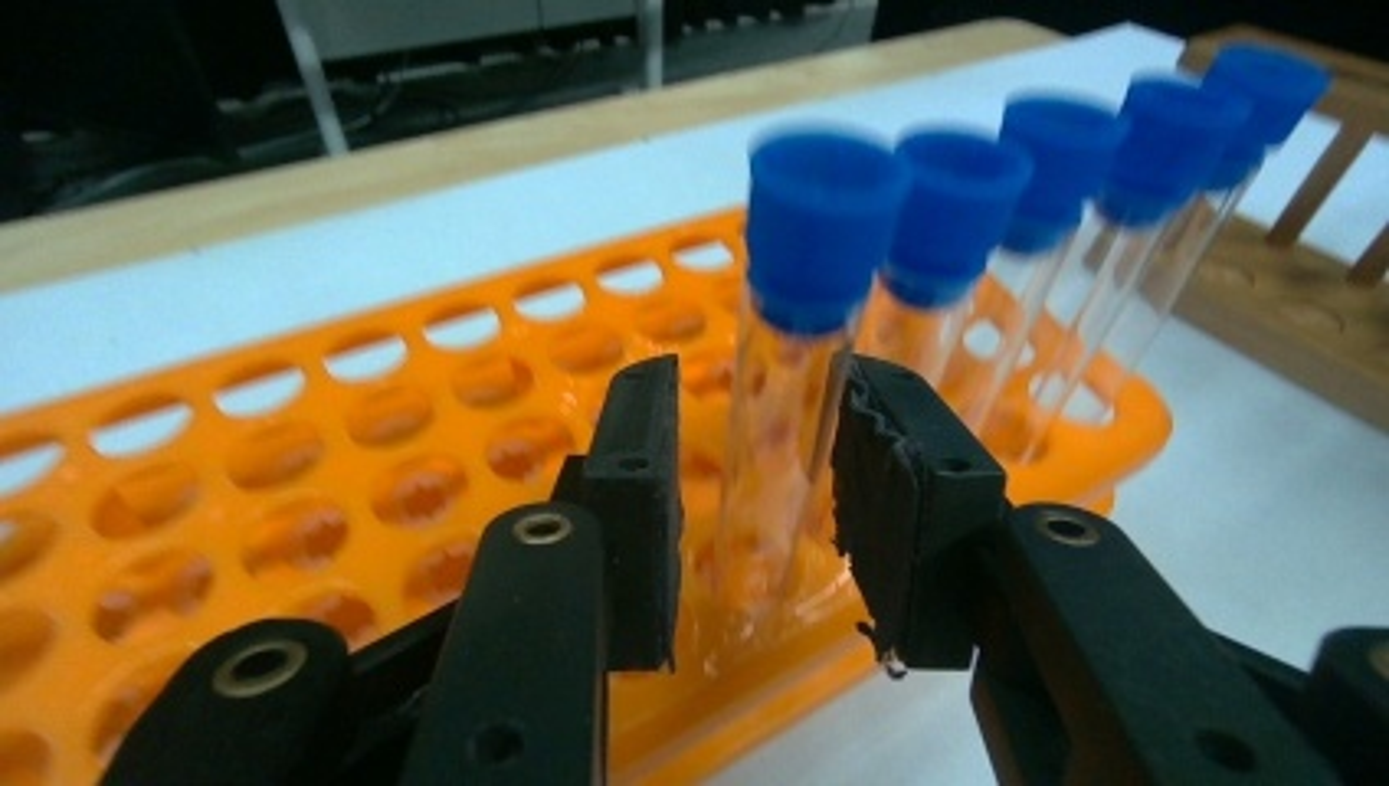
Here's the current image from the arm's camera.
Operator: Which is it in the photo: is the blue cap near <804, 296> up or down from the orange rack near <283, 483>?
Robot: up
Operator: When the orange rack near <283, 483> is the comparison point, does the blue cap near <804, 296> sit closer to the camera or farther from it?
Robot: closer
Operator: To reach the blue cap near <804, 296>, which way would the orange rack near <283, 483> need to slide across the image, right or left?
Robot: right
